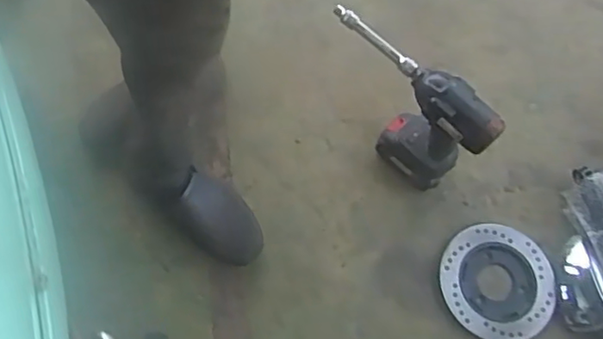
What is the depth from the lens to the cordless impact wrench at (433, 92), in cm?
92.9
